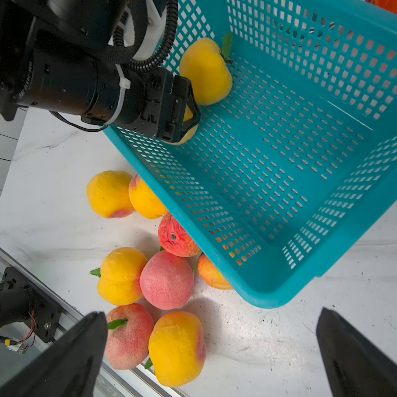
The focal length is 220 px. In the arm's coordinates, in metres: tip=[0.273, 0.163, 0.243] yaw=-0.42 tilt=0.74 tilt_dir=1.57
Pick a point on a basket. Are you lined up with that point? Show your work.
Basket: pixel (381, 192)
Going straight down, the gripper lands at: (260, 281)
Offset right in the picture ≈ 0.103 m
Offset up in the picture ≈ 0.071 m
Picture right, in the arm's axes = (cos(yaw), sin(yaw)) = (cos(-0.42), sin(-0.42)) = (0.913, -0.408)
Picture up, in the arm's axes = (-sin(yaw), cos(yaw)) = (0.408, 0.913)
Move = offset right × picture right + offset up × picture up = 0.103 × (0.913, -0.408) + 0.071 × (0.408, 0.913) = (0.123, 0.023) m
Goal = tip + move = (0.273, 0.163) + (0.123, 0.023) = (0.396, 0.186) m
Length of the move = √(0.123² + 0.023²) = 0.125 m
Lined up (within 0.02 m)? 0.125 ≥ 0.02, so no
